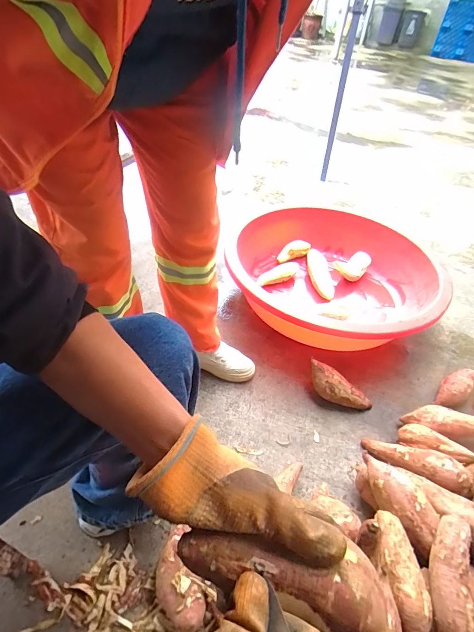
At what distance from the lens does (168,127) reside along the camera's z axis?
0.567 m

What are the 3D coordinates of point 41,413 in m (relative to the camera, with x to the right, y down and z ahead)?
(-0.196, 0.098, 0.345)

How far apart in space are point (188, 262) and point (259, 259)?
2.194 feet

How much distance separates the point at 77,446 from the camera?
34.5 cm

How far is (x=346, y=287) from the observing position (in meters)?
1.361

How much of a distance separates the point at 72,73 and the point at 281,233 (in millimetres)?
1101

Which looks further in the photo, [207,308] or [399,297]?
[399,297]

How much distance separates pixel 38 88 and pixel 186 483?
17.77 inches

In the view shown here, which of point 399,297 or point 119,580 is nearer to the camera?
point 119,580

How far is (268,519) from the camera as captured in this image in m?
0.231

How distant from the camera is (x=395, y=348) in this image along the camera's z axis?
1.097 meters

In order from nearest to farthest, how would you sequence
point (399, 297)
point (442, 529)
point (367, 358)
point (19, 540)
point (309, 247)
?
point (442, 529)
point (19, 540)
point (367, 358)
point (399, 297)
point (309, 247)

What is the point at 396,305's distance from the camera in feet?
4.005

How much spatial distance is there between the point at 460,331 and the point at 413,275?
0.244 meters

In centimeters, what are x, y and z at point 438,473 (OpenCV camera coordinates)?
(40.5, 31.6, 69.2)

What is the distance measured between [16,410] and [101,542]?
463 mm

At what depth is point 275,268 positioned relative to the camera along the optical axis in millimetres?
1314

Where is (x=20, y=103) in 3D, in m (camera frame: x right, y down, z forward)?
(-0.253, -0.247, 0.411)

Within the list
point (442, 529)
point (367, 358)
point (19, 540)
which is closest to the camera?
point (442, 529)

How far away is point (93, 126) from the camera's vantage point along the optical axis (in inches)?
19.87

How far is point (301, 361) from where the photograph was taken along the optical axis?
1006 mm

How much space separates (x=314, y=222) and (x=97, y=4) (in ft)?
3.835
